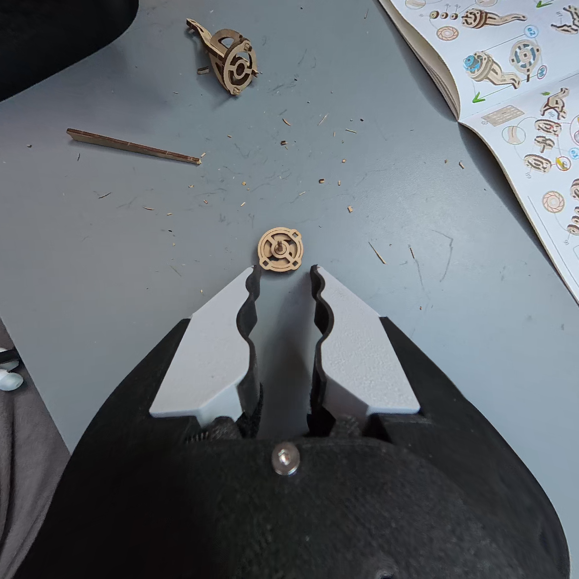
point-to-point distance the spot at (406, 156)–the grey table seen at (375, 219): 53 millimetres
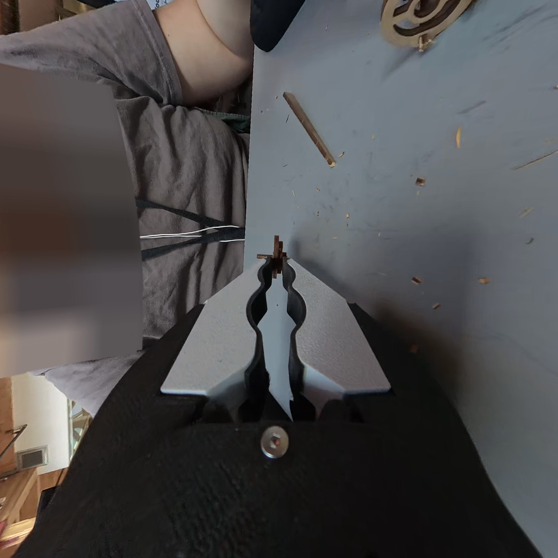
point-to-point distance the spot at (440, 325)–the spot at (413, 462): 58 millimetres
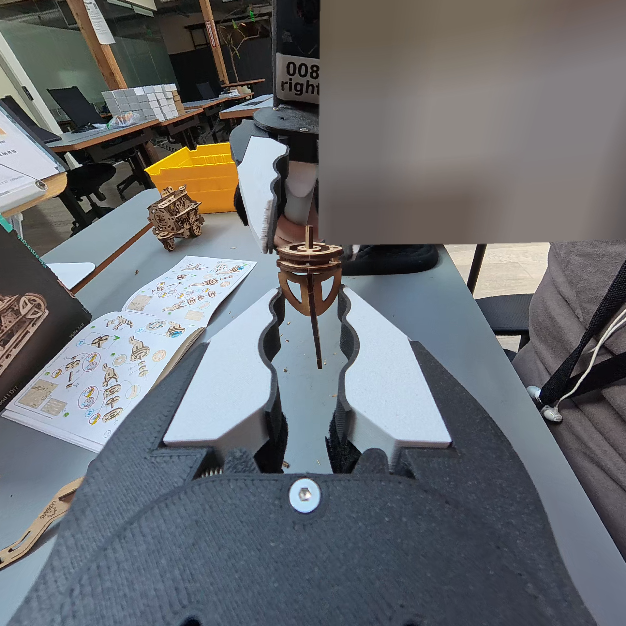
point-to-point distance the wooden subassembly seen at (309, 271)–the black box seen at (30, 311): 346 millimetres
